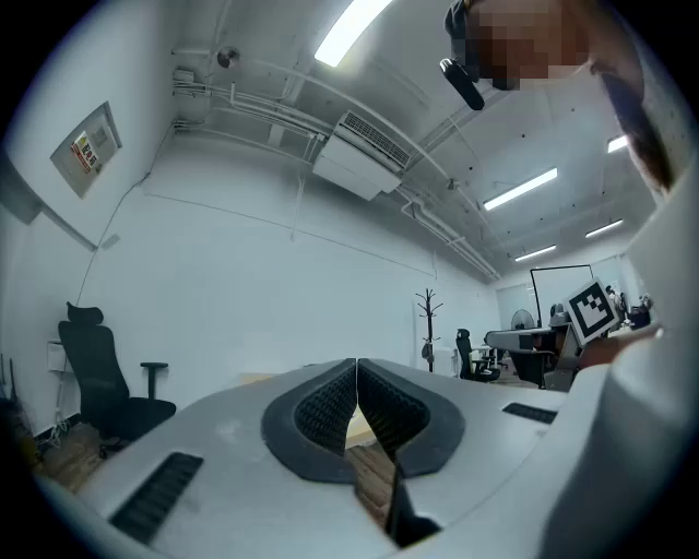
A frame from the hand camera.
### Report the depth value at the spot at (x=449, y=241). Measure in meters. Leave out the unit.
2.78

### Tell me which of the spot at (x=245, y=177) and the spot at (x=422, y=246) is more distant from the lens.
spot at (x=422, y=246)

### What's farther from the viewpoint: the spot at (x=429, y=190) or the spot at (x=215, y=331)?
spot at (x=429, y=190)

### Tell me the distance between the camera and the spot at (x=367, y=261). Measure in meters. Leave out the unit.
2.04

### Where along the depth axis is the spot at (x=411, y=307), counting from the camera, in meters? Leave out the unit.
2.30

